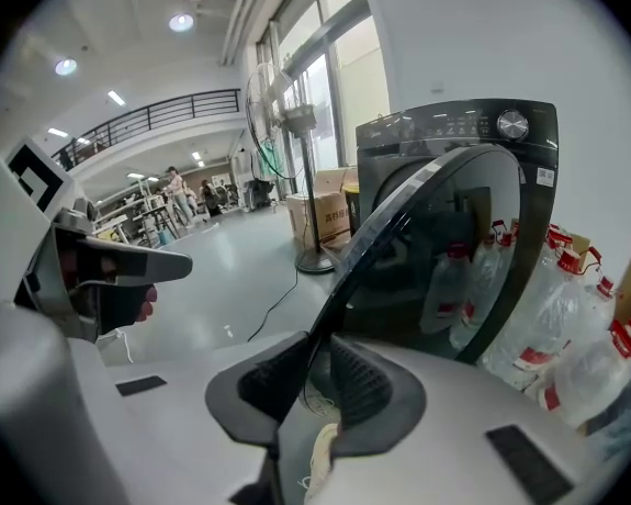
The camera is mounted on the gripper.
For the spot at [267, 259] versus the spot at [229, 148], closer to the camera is the spot at [267, 259].
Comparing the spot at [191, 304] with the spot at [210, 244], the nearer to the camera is the spot at [191, 304].
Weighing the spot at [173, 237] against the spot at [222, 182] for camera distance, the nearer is the spot at [173, 237].
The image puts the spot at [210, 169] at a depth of seventeen feet.
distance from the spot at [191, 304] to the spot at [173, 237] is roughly nine feet
